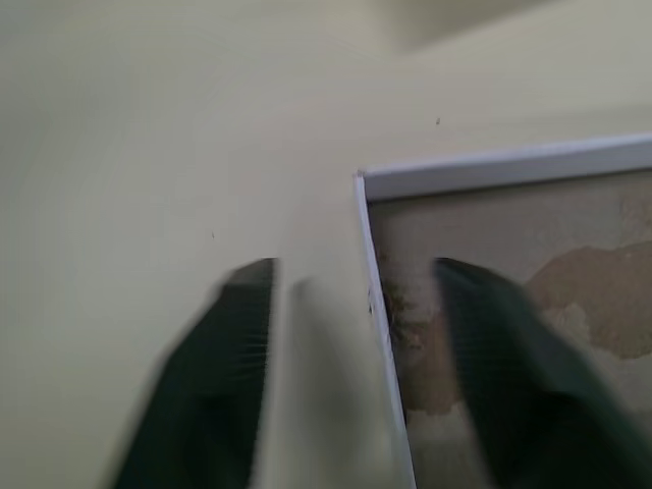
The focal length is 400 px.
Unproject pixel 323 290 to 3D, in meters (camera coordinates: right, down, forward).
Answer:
(0.001, 0.013, 0.116)

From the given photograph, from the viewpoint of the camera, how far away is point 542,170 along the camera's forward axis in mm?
118

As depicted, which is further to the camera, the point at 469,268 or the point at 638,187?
the point at 638,187

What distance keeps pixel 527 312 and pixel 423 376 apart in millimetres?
41

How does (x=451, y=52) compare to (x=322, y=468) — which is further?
(x=451, y=52)

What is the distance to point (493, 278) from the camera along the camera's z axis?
8.2 cm

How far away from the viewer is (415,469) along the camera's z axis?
9.5 cm

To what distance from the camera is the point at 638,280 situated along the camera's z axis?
115mm

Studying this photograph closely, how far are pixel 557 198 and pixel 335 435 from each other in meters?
0.095

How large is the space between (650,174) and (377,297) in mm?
99

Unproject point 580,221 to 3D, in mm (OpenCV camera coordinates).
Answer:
(78, -7, 120)

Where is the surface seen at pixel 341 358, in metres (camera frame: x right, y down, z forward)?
(0.006, 0.031, 0.108)

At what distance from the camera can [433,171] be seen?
11.2cm

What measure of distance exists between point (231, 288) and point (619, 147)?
4.49 inches

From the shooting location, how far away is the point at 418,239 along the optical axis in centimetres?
11.7

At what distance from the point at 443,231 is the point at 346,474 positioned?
0.070m

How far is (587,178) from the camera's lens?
0.124 meters

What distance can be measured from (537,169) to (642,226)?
1.47 inches

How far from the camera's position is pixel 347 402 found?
0.338 feet

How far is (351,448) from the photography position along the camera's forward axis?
0.322 feet
